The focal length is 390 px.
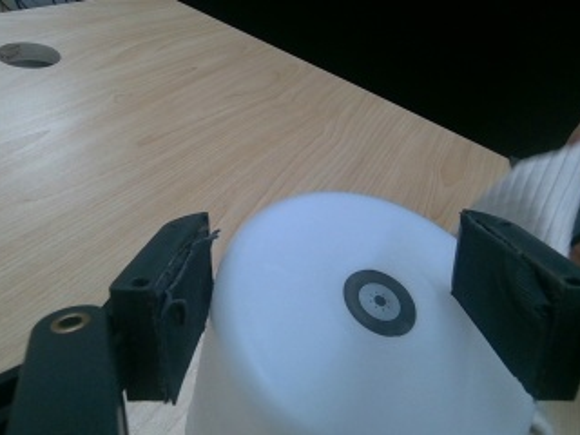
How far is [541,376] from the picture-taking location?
0.067m

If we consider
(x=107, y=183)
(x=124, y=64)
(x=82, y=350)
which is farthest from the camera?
(x=124, y=64)

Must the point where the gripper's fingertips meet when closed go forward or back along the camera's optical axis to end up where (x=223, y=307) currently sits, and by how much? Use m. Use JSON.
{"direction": "back", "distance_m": 0.033}

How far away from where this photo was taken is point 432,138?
0.432m

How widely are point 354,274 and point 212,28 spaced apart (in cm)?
49.7

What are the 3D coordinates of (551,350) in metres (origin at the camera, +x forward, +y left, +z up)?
(0.064, -0.043, -0.022)

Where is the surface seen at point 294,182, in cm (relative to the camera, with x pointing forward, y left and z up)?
(31.9, -0.4, 2.9)

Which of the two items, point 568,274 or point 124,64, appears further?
point 124,64

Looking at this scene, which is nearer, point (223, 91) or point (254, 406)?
point (254, 406)

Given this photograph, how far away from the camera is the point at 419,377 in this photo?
0.079 metres

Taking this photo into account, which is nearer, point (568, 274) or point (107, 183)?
point (568, 274)

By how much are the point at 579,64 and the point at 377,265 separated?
1.771ft

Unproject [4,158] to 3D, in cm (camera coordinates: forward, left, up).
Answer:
(26.2, 19.1, 3.9)

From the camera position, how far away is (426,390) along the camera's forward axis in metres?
0.077

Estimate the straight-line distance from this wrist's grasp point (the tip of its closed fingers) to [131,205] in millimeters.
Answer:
187

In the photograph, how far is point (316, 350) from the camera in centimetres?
7.4

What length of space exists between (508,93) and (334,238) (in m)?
0.528

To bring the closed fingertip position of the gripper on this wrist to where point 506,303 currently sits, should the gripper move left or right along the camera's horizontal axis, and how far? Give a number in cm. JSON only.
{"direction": "right", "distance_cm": 3.1}

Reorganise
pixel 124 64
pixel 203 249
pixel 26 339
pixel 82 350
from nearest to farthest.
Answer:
pixel 82 350 → pixel 203 249 → pixel 26 339 → pixel 124 64

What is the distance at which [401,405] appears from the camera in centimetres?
7.5

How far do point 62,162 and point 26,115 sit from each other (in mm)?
63

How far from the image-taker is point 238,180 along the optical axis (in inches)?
11.99

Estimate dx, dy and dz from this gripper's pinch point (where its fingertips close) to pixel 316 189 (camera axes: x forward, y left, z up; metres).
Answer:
(0.206, -0.011, 0.030)

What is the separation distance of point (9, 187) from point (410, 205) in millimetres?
292

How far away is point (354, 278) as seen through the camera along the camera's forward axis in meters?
0.088

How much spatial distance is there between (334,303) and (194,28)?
0.493m

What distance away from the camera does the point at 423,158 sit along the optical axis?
398 millimetres
